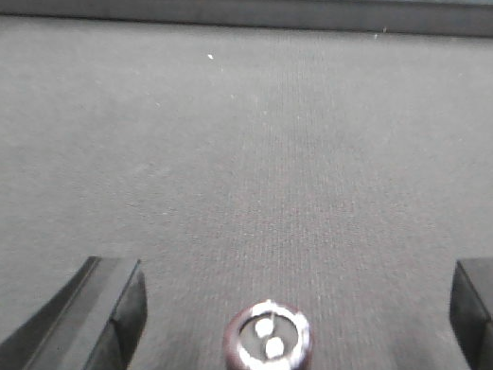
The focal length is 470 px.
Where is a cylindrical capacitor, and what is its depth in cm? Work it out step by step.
Pixel: (268, 336)
Edges: (224, 352), (310, 352)
Size in pixels = 310 - 224 = 86 px
Real size ≈ 2.8 cm
Depth = focal length × real size / size in pixels = 470 × 2.8 / 86 = 15.3 cm
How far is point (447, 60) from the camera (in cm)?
53.0
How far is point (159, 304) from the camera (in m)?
0.218
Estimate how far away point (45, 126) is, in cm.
35.2
